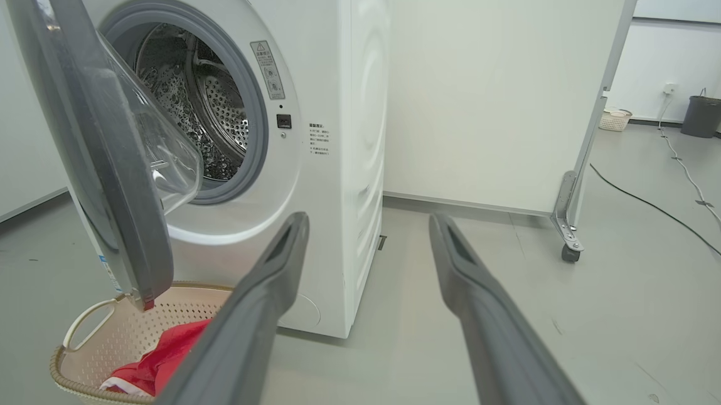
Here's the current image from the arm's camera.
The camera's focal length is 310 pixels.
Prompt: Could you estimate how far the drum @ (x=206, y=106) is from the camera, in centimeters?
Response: 89.4 cm

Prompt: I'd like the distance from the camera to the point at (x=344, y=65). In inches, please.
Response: 16.0 in

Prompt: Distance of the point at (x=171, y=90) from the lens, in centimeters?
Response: 80.4 cm

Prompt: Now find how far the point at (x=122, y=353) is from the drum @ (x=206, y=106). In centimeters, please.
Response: 66.0 cm

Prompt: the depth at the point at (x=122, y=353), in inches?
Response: 21.3 in

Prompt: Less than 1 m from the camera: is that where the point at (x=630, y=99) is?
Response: no

